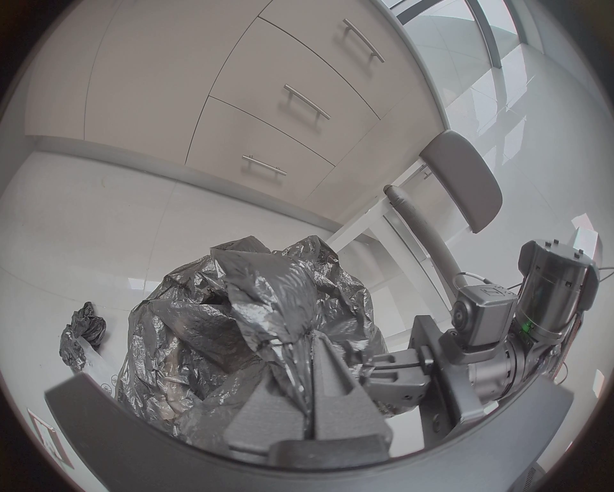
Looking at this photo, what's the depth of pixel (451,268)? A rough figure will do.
0.26 m
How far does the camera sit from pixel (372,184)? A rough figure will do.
0.67 m
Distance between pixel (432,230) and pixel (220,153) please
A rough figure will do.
0.57 m
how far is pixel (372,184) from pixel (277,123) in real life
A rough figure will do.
0.47 m
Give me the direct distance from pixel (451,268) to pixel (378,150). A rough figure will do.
0.48 m
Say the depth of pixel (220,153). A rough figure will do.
0.42 m
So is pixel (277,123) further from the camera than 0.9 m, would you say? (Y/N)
N
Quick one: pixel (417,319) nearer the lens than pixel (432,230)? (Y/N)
Y
